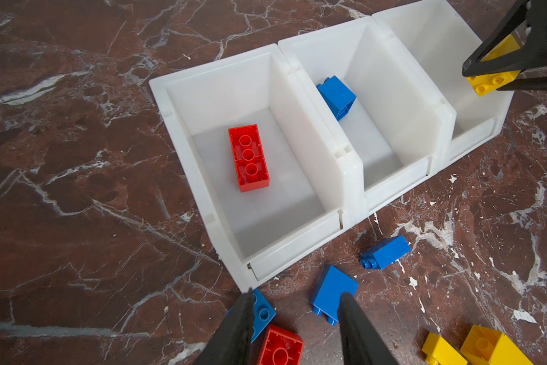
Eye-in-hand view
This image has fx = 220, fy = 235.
Query: Starting a slow upward pan at the bottom of the picture, which would a viewer see before the other: the red brick at (248, 158) or the blue tile-like brick at (334, 290)?
Result: The blue tile-like brick.
Query: If the picture loses rows of pixels from its top, does the blue tile-like brick at (334, 290) outlast the red brick at (248, 158)?
Result: Yes.
Query: A tray lid slides in from the camera's right side. Which is hidden first: the red brick at (248, 158) or the blue tile-like brick at (334, 290)?
Result: The blue tile-like brick.
